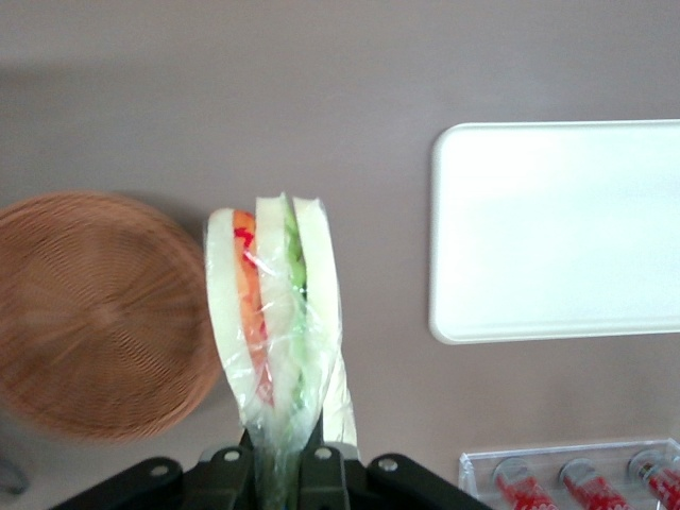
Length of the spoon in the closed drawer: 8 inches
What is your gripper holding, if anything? Your gripper is holding a sandwich in a clear plastic wrapper.
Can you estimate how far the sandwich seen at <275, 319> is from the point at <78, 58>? around 0.462m
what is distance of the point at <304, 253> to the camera around 0.143m
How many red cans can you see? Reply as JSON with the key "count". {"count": 3}
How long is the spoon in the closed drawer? The spoon in the closed drawer is 8 inches long.
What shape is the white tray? Rectangular with rounded corners
